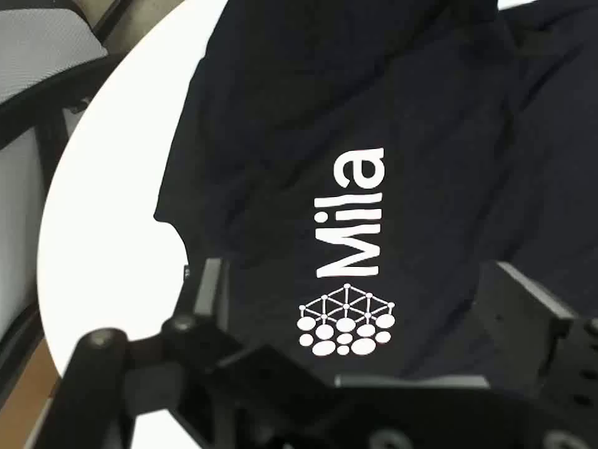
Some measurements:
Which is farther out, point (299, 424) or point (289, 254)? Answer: point (289, 254)
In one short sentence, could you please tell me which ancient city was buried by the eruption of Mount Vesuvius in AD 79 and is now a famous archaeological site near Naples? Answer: The ancient city was Pompeii.
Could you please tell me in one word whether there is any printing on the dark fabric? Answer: Yes
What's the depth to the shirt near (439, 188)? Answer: 433 mm
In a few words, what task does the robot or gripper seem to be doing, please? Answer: Possibly handling or folding a garment
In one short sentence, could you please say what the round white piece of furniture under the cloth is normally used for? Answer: A table is normally used for placing things on while people work, eat or gather.
